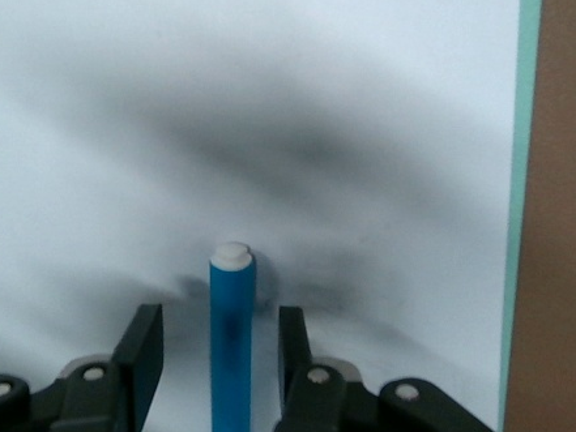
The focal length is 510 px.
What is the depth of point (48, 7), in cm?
18.2
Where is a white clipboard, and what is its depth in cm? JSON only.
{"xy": [227, 34], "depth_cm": 17.9}
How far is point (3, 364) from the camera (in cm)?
20.9
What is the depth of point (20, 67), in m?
0.186
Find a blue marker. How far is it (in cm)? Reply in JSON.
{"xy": [230, 347], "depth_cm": 18.5}
